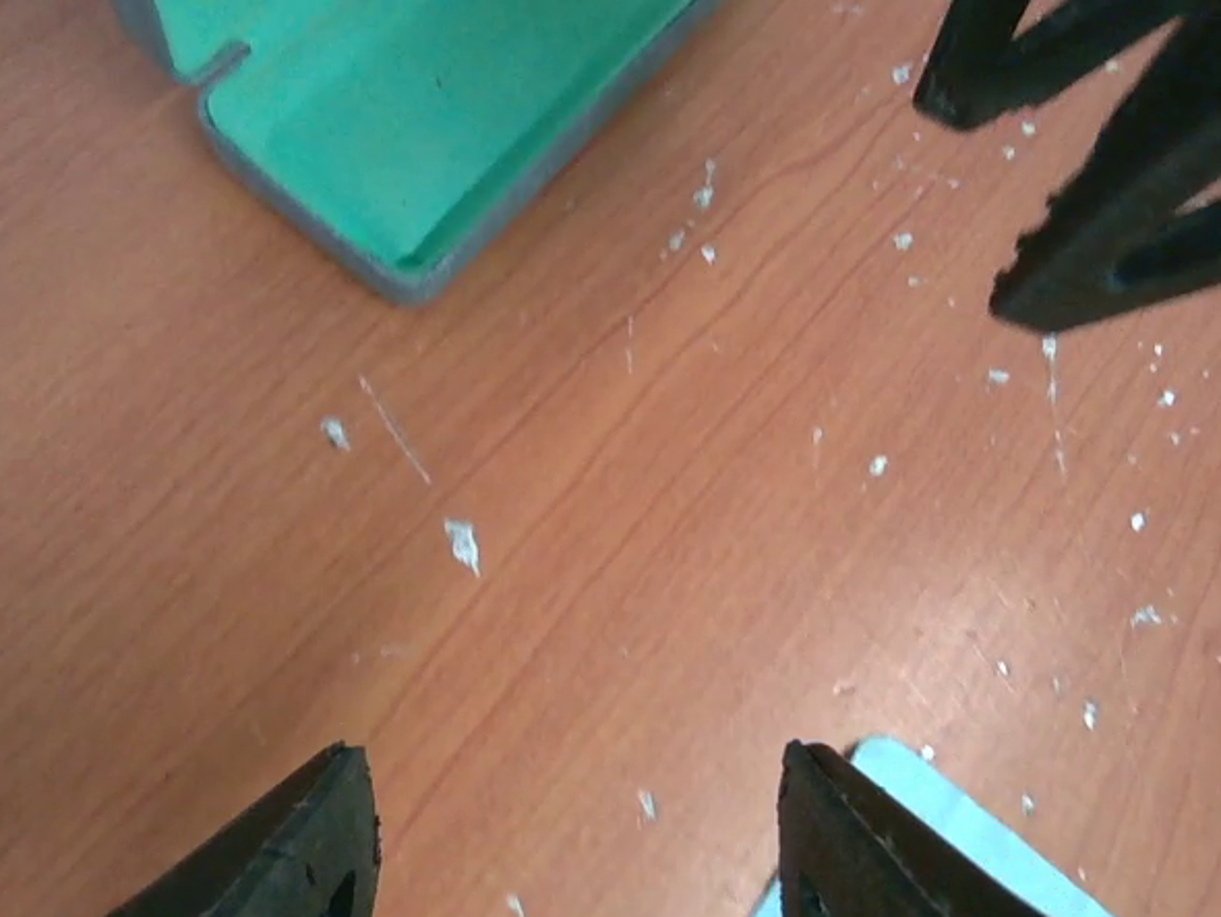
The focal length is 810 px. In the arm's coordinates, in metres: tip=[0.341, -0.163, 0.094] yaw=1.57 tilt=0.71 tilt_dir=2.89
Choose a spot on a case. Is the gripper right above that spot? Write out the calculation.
Case: pixel (398, 125)
Where the gripper would land: (493, 753)
Error right in the picture ≈ -0.028 m
Error up in the picture ≈ 0.150 m
Picture right, in the arm's axes = (cos(yaw), sin(yaw)) = (cos(1.57), sin(1.57)) = (0.001, 1.000)
Picture up, in the arm's axes = (-sin(yaw), cos(yaw)) = (-1.000, 0.001)
Move = error right · picture right + error up · picture up = -0.028 · (0.001, 1.000) + 0.150 · (-1.000, 0.001) = (-0.150, -0.028) m
New position = tip + move = (0.341, -0.163) + (-0.150, -0.028) = (0.191, -0.191) m
Distance to move = √((-0.150)² + (-0.028)²) = 0.153 m
Lined up (within 0.02 m)? 0.153 ≥ 0.02, so no
